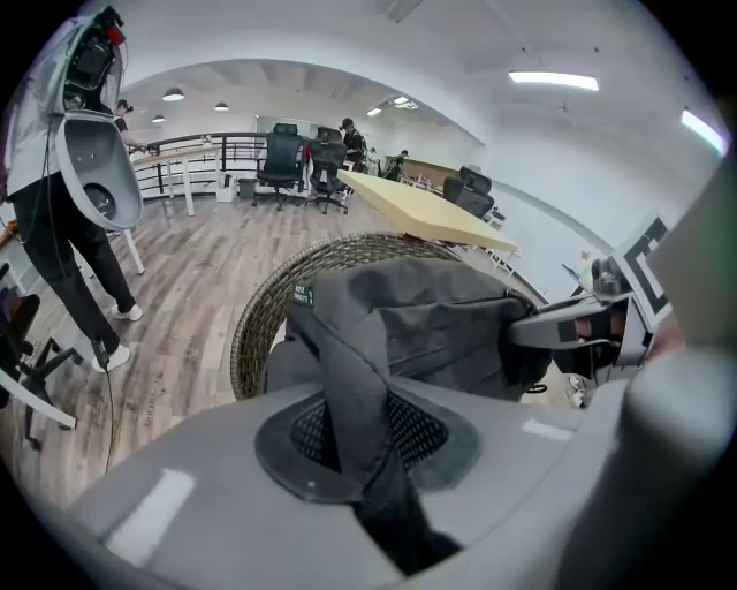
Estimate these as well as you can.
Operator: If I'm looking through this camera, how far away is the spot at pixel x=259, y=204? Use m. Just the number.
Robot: 2.123
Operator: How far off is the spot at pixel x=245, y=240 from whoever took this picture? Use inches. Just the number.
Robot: 54.6
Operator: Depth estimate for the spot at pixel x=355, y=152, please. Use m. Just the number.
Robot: 3.044
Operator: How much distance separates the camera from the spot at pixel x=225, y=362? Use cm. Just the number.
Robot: 63.8
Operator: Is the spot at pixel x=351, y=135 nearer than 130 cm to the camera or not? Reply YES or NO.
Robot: NO.
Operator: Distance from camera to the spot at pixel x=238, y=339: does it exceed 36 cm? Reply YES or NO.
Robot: NO.
